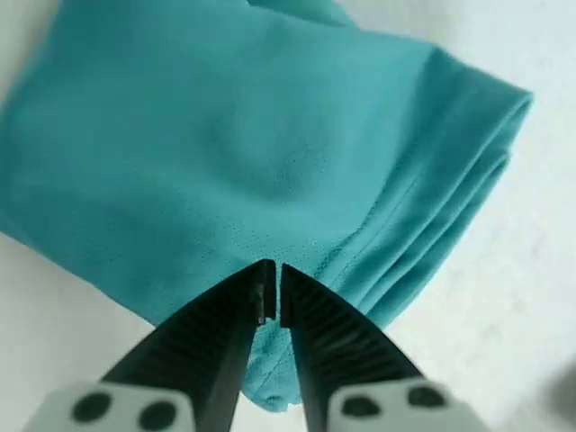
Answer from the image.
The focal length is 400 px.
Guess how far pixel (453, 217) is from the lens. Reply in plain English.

The z-distance from the camera to pixel (453, 217) is 16.9cm.

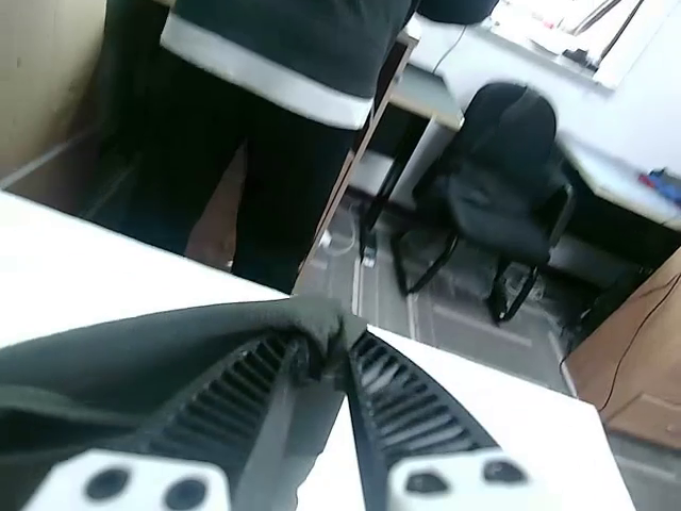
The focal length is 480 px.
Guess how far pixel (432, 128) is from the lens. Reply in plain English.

The z-distance from the camera to pixel (432, 128) is 186.0cm.

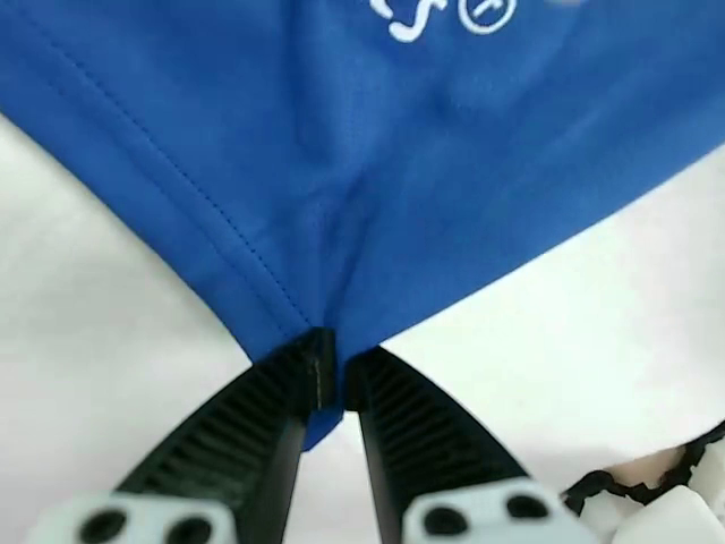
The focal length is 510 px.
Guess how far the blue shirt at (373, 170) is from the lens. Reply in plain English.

The z-distance from the camera to the blue shirt at (373, 170) is 12.7cm.

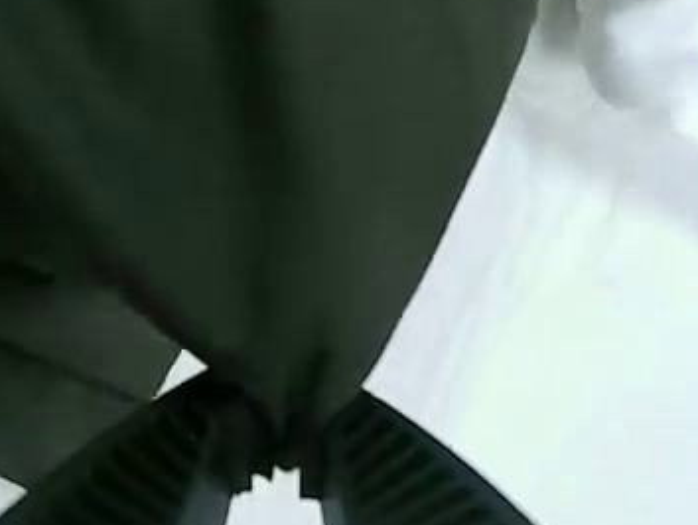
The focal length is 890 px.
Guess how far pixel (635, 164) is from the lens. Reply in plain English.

The z-distance from the camera to pixel (635, 164) is 21.3cm.

